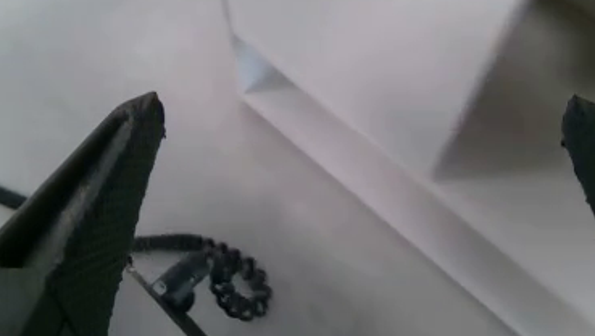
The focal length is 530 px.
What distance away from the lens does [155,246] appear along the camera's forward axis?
522 millimetres

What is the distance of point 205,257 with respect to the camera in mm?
510

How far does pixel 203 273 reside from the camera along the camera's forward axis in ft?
1.655

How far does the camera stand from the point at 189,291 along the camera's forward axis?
496 mm

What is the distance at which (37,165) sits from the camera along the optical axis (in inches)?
22.53

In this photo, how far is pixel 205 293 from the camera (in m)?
0.509

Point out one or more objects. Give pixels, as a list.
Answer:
- coiled cable (203,275)
